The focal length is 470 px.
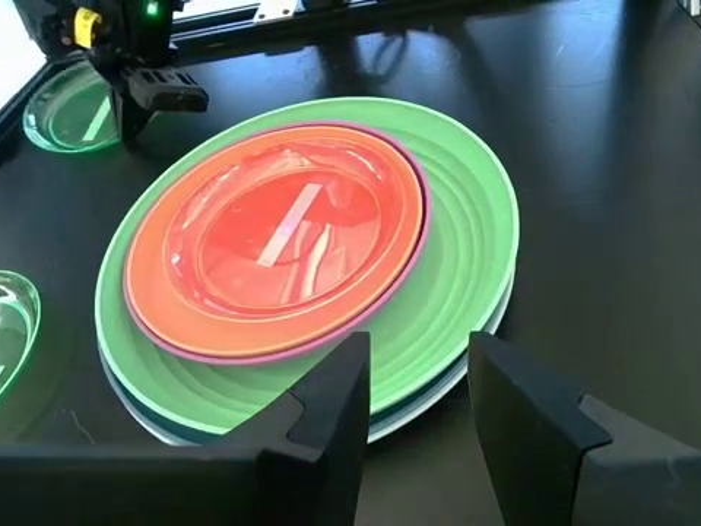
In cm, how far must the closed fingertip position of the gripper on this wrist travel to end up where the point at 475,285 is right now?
15.2

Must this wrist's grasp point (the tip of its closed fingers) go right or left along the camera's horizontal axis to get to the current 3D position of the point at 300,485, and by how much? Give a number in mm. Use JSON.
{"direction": "left", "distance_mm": 20}

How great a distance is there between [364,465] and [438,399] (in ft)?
0.164

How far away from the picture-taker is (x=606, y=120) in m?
0.350

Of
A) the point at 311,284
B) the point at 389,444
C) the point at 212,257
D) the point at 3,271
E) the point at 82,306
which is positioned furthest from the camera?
the point at 3,271

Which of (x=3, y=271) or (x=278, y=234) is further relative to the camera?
(x=3, y=271)

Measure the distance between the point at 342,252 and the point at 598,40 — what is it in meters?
0.335

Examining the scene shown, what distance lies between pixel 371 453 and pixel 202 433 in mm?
82

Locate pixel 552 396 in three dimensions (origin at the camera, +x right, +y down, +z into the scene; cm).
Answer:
(3.1, 2.1, 7.1)

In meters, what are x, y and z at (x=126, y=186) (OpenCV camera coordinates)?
(-0.200, -0.069, 0.433)

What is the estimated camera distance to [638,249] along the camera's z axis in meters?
0.273

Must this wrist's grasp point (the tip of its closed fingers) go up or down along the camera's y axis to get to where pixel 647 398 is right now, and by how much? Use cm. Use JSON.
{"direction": "down", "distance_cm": 4.6}

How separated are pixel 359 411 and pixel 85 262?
0.365m

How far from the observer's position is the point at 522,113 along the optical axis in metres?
0.377

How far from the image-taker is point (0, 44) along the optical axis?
3.002 meters

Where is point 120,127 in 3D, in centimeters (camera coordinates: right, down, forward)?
(-22.3, -13.1, 46.9)

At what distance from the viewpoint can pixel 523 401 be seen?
0.238ft

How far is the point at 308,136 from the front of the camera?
1.096ft

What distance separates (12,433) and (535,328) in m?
0.315

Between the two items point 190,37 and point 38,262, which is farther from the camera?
point 190,37

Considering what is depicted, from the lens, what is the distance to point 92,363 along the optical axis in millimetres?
313

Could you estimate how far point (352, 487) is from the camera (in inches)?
3.09

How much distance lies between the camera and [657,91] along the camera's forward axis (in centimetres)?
35.7

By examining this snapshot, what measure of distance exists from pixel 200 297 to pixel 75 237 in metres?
0.191

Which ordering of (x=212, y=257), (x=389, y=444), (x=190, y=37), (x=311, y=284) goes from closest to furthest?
(x=389, y=444), (x=311, y=284), (x=212, y=257), (x=190, y=37)

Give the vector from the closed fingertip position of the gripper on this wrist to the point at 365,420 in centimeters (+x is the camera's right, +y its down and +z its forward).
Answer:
(-1.3, 1.0, -1.8)

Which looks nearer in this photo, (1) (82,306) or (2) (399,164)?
(2) (399,164)
